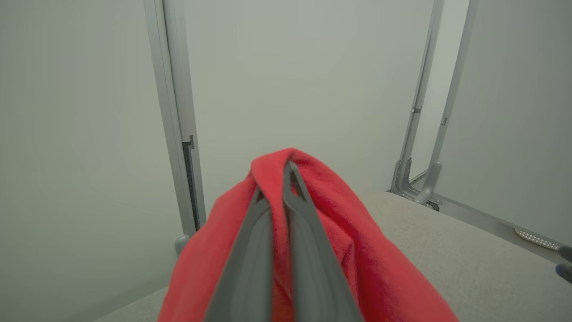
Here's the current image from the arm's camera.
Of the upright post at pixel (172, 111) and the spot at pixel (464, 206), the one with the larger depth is the spot at pixel (464, 206).
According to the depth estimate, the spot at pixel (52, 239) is 40.1 cm from the camera.
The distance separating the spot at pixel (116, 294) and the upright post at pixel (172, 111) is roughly 45.9 cm.
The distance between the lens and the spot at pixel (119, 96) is 40.1 cm.
